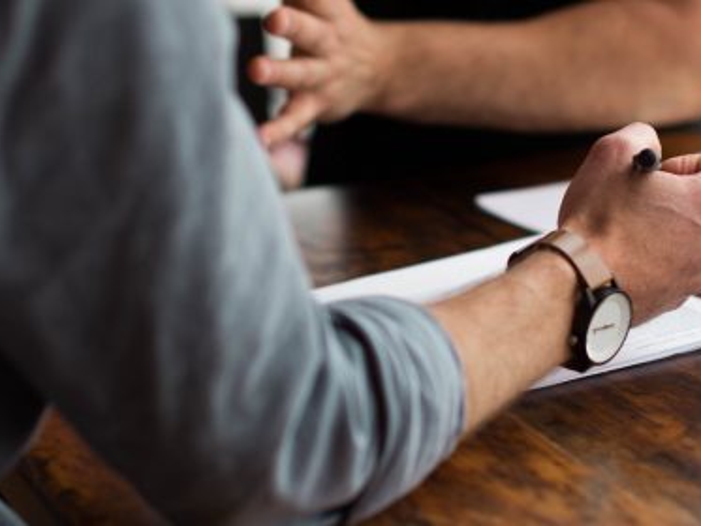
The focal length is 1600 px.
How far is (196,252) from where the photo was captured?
72cm

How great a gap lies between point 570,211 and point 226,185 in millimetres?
393

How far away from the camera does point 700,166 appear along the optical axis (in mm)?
1112

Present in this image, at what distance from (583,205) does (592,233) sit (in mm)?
29

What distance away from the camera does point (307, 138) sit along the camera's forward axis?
7.22 feet

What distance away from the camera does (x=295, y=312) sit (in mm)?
774

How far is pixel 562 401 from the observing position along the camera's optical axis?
1037mm

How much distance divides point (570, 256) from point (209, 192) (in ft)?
1.12

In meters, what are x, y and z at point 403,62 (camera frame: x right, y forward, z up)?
(0.06, 1.68, 0.21)

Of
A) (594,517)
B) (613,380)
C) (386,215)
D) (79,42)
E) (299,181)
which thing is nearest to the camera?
(79,42)

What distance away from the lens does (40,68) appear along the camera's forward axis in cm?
69

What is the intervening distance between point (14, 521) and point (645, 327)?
0.46 metres

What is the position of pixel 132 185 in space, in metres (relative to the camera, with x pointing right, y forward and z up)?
(-0.10, 0.70, 0.03)

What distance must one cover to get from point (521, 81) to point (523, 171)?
123 mm

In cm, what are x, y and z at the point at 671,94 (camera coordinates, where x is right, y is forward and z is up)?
(35, 175, 19)

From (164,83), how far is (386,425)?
0.23m

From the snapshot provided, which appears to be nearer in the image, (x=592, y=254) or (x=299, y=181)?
(x=592, y=254)

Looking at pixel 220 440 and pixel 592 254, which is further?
pixel 592 254

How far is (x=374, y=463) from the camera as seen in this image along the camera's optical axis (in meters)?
0.83

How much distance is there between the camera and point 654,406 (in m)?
1.02

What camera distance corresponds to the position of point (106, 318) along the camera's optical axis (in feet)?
2.40

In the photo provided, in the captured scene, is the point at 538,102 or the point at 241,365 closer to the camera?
the point at 241,365

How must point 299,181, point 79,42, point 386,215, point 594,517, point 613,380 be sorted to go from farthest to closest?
point 299,181 > point 386,215 > point 613,380 > point 594,517 > point 79,42
